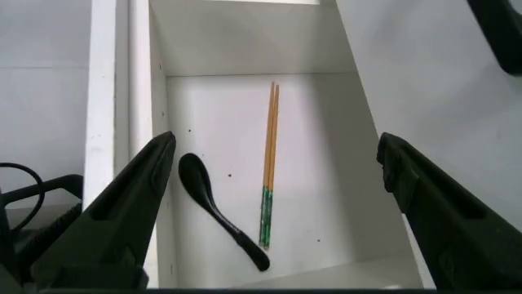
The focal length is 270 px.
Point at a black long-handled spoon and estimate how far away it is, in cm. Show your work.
Pixel: (194, 178)
Opposite edges: (181, 158), (257, 267)
Apparent size = √((257 − 181)² + (267 − 158)²) = 133 px
Physical size ≈ 16.7 cm
Distance = focal length × physical size / apparent size = 270 × 16.7 / 133 = 33.9 cm
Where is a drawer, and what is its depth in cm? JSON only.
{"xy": [189, 55], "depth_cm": 34.8}
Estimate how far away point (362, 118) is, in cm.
41.1
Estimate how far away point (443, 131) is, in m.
0.154
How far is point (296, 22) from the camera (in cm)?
31.6
